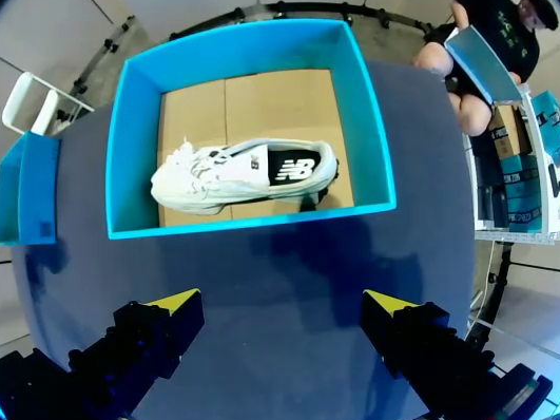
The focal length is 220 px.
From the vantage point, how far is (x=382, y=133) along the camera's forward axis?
9.36 inches

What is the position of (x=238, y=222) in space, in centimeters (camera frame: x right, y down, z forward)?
(-4.4, 1.3, 23.4)

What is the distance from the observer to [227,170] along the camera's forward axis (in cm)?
27.8

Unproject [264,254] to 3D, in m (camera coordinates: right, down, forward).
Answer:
(-0.027, 0.076, 0.372)

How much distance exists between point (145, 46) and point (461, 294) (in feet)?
7.820

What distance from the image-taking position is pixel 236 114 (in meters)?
0.378

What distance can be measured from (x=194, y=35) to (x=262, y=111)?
188mm

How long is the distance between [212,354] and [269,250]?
251 millimetres

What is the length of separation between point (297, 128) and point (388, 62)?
11.68 inches

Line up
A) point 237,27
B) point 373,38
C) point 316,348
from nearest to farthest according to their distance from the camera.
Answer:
point 237,27
point 316,348
point 373,38

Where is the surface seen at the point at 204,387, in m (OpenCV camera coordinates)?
(-0.173, 0.400, 0.360)

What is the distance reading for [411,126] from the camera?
0.380 meters

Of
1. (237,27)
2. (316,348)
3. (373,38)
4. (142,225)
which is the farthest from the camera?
(373,38)

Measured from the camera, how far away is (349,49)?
25.8cm

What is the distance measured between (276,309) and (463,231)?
0.434 m

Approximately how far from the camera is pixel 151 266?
0.374 meters

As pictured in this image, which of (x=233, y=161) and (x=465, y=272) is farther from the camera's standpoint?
(x=465, y=272)

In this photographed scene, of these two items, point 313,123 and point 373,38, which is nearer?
point 313,123

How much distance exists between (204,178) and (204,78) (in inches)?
9.28

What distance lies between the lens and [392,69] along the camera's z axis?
38.7 centimetres

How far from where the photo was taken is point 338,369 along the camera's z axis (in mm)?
359

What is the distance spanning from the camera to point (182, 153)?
0.951 feet

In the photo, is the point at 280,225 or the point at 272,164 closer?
the point at 272,164
